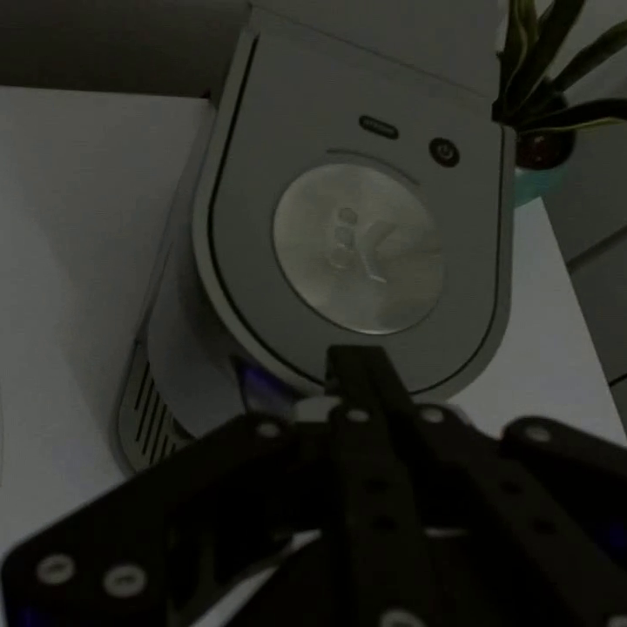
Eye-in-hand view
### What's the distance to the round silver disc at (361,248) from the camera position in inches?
The round silver disc at (361,248) lies at roughly 8.3 inches from the camera.

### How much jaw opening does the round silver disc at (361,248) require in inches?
The width across the round silver disc at (361,248) works out to 2.4 inches.

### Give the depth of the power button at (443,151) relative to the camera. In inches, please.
The power button at (443,151) lies at roughly 9.3 inches from the camera.

